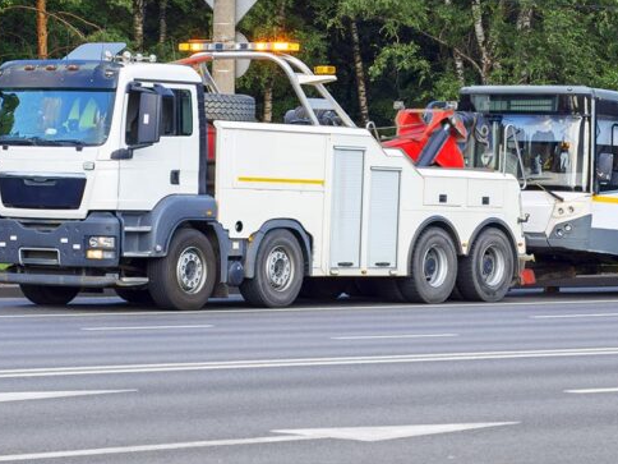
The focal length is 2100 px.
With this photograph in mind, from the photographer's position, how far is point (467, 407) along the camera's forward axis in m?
13.0

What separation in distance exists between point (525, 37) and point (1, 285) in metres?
29.0

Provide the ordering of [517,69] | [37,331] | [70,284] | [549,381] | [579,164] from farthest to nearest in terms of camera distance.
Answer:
1. [517,69]
2. [579,164]
3. [70,284]
4. [37,331]
5. [549,381]

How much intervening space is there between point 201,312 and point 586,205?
715 cm

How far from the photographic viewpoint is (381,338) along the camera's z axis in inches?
778

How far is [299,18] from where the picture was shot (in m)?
58.8

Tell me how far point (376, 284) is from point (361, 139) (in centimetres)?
239

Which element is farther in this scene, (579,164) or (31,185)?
(579,164)

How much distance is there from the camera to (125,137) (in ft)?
78.5

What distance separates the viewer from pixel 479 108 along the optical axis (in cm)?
3033

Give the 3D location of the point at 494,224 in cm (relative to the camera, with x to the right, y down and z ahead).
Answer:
(250, -10, 2813)

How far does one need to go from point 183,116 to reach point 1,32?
101 feet

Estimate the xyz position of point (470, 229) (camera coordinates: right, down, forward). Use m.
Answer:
(2.14, -0.03, 27.76)

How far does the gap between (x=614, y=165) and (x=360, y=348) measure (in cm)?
1217

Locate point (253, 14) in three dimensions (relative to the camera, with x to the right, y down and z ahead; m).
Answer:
(-1.53, -6.00, 57.98)

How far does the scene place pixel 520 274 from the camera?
28782 mm

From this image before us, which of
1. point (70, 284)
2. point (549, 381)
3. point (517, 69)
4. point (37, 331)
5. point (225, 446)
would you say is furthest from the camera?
point (517, 69)

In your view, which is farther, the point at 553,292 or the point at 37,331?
the point at 553,292

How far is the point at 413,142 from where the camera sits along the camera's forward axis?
92.8 feet

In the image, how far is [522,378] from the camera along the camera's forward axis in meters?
15.1

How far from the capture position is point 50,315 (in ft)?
75.8

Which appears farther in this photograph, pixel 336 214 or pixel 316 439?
pixel 336 214

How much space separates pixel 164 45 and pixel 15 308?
3278cm
